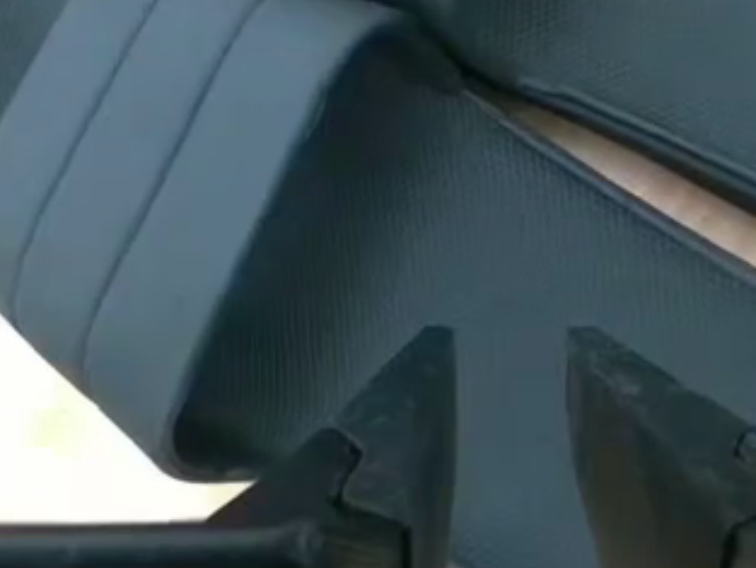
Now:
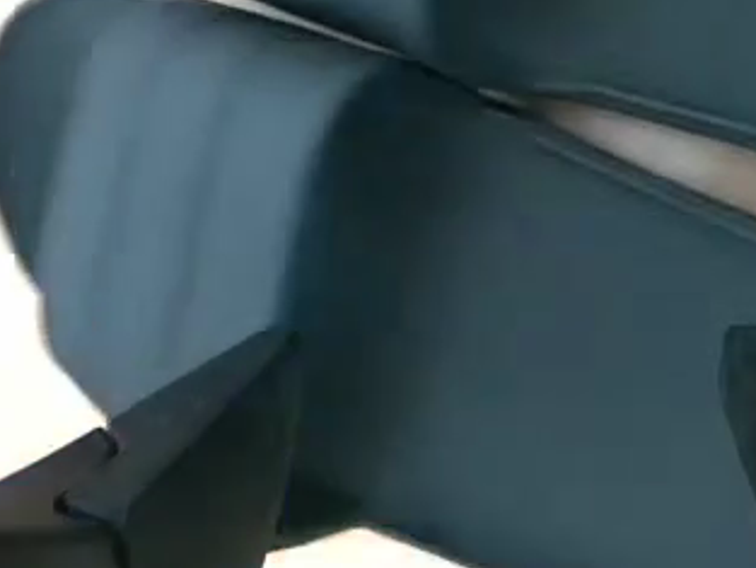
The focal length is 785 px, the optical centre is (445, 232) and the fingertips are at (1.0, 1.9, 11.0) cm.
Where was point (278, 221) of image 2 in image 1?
[275, 159]
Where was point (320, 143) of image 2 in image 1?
[331, 84]
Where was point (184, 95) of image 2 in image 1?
[193, 17]
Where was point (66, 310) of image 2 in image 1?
[3, 249]
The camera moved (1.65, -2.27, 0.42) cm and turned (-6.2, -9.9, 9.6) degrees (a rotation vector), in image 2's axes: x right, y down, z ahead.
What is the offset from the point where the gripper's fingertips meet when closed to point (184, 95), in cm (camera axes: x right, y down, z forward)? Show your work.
In image 1: (193, 17)
Lens distortion: small
With the camera's turn undone = (193, 17) rotated by (6.2, 9.9, -9.6) degrees = (291, -32)
Shift in y = -32 − 95 = -127 px
Pixels from centre = -32 − 232 = -264 px
Depth = (focal length × move down − pixels from centre × move ahead) / shift = (785 × (-2.27) − (-264) × 0.42) / (-127) = (-1781.95 − (-110.88)) / (-127) = -1671.07 / (-127) = 13.2 cm
Right of the camera = (x − centre x) × depth / focal length = (184 − 445) × 13.2 / 785 = -4.4 cm
Down from the camera = (y − centre y) × depth / focal length = (95 − 232) × 13.2 / 785 = -2.3 cm
From the fingertips = (right, down, depth) − fingertips = (-4.4, -2.3, 13.2) − (1.0, 1.9, 11.0) = (-5.4, -4.2, 2.2) cm
Between the fingers? no
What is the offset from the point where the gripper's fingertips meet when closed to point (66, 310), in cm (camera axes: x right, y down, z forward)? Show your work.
In image 1: (3, 249)
Lens distortion: small
With the camera's turn undone = (3, 249) rotated by (6.2, 9.9, -9.6) degrees = (169, 223)
Shift in x = 169 − 66 = 103 px
Pixels from centre = 169 − 445 = -276 px
Depth = (focal length × move right − pixels from centre × move ahead) / shift = (785 × 1.65 − (-276) × 0.42) / 103 = (1295.25 − (-115.92)) / 103 = 1411.17 / 103 = 13.7 cm
Right of the camera = (x − centre x) × depth / focal length = (66 − 445) × 13.7 / 785 = -6.6 cm
Down from the camera = (y − centre y) × depth / focal length = (310 − 232) × 13.7 / 785 = 1.4 cm
From the fingertips = (right, down, depth) − fingertips = (-6.6, 1.4, 13.7) − (1.0, 1.9, 11.0) = (-7.6, -0.5, 2.7) cm
Between the fingers? no
